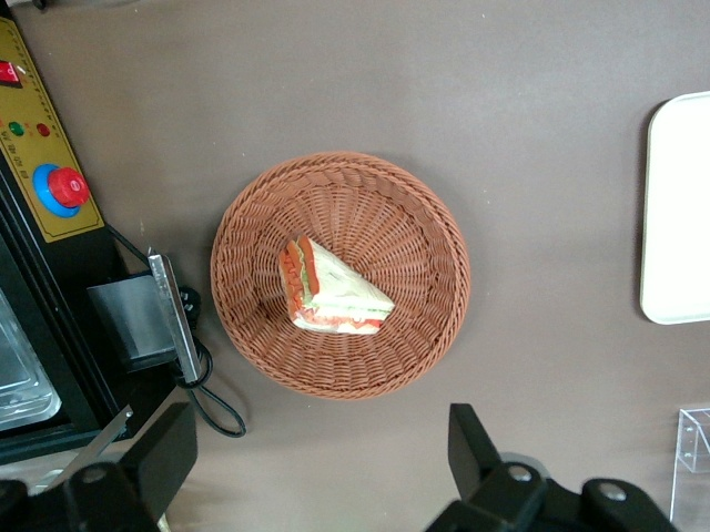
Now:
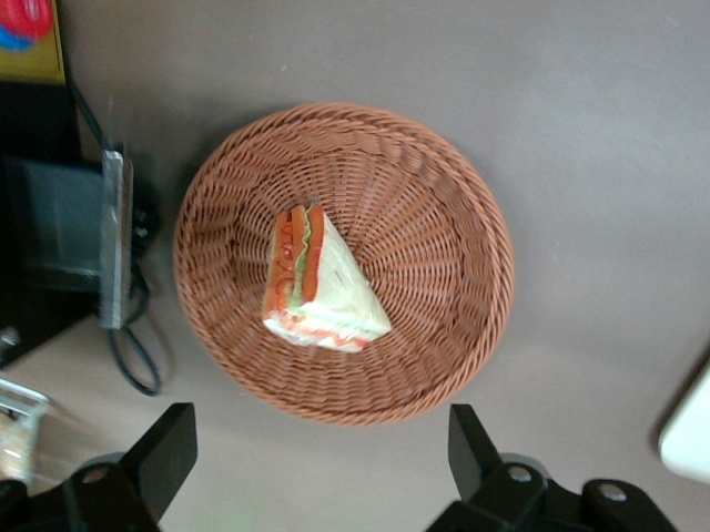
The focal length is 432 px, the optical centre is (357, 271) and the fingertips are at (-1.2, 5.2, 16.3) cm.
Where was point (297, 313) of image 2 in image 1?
[312, 306]
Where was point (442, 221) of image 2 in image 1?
[394, 210]
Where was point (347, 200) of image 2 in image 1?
[322, 223]
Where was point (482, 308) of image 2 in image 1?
[448, 259]
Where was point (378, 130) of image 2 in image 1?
[319, 166]
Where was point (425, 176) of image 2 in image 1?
[368, 184]
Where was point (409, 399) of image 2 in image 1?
[429, 349]
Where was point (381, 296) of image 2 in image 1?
[375, 283]
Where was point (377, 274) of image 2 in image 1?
[366, 267]
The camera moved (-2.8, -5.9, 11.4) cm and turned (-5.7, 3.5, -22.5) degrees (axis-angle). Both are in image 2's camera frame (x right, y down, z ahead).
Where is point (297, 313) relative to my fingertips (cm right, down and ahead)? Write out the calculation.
Same point in image 1: (312, 306)
Lens distortion: small
With the camera's turn undone = (312, 306) rotated by (5.7, -3.5, 22.5) degrees = (284, 239)
Parallax in y = 239 - 313 = -74 px
Pixels from centre = 239 - 271 = -32 px
Depth = (focal length · move down - pixels from centre · move ahead) / parallax = (432 · (-5.9) - (-32) · 11.4) / (-74) = (-2548.8 - (-364.8)) / (-74) = -2184 / (-74) = 29.5 cm
Right of the camera = (x - centre x) · depth / focal length = (297 - 357) · 29.5 / 432 = -4.1 cm
Down from the camera = (y - centre y) · depth / focal length = (313 - 271) · 29.5 / 432 = 2.9 cm
From the fingertips = (right, down, depth) - fingertips = (-4.1, 2.9, 29.5) - (-1.2, 5.2, 16.3) = (-2.9, -2.3, 13.2) cm
Is that point where the fingertips would close? no
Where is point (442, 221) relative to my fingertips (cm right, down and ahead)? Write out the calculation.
Same point in image 1: (394, 210)
Lens distortion: small
With the camera's turn undone = (394, 210) rotated by (5.7, -3.5, 22.5) degrees = (398, 181)
Parallax in x = 398 - 442 = -44 px
Pixels from centre = 398 - 357 = 41 px
Depth = (focal length · move right - pixels from centre · move ahead) / parallax = (432 · (-2.8) - 41 · 11.4) / (-44) = (-1209.6 - 467.4) / (-44) = -1677 / (-44) = 38.1 cm
Right of the camera = (x - centre x) · depth / focal length = (442 - 357) · 38.1 / 432 = 7.5 cm
Down from the camera = (y - centre y) · depth / focal length = (221 - 271) · 38.1 / 432 = -4.4 cm
From the fingertips = (right, down, depth) - fingertips = (7.5, -4.4, 38.1) - (-1.2, 5.2, 16.3) = (8.7, -9.6, 21.8) cm
Is that point where the fingertips would close? no
